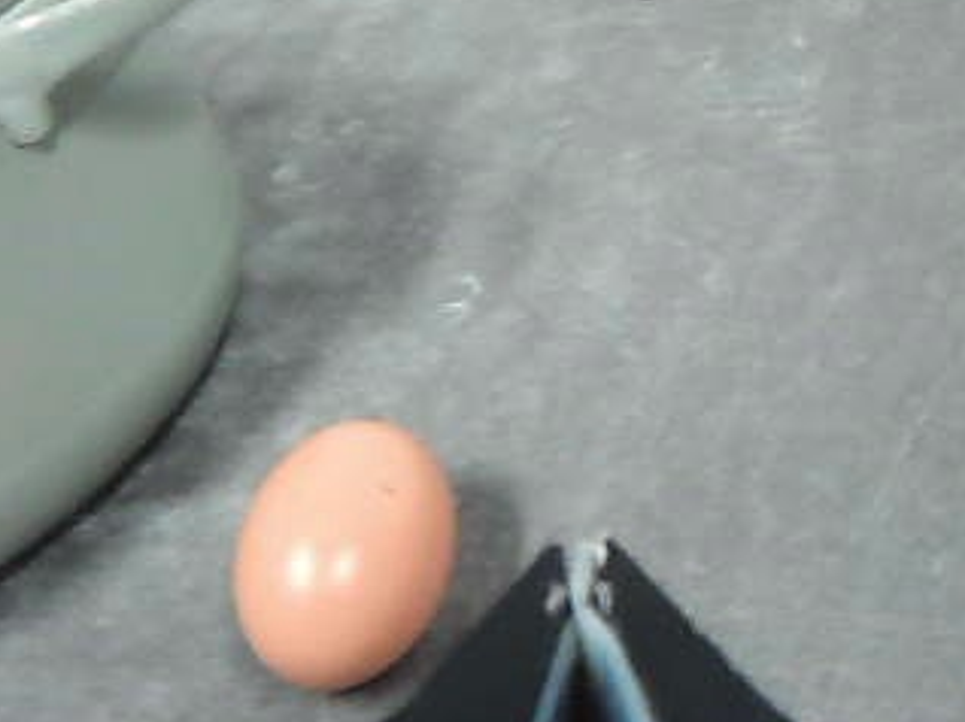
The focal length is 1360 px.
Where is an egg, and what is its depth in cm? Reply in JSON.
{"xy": [347, 547], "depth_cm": 26.1}
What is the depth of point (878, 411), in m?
0.309
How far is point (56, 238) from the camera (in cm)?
29.5
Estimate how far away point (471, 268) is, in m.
0.391
